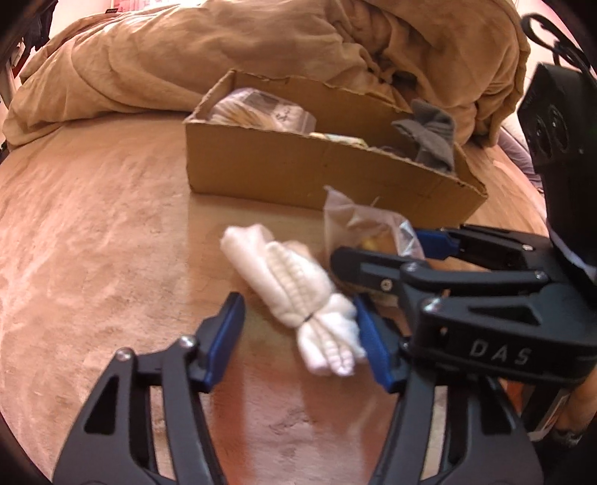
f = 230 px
3D distance between the white sock roll at (x=299, y=295) and pixel (x=238, y=374) (centimetres)	5.4
depth at the white sock roll at (x=299, y=295) (centimetres)	10.4
pixel (x=305, y=204) depth (centimetres)	17.4
pixel (x=219, y=367) camera distance (centimetres)	7.4
pixel (x=238, y=374) observed depth (centimetres)	10.1
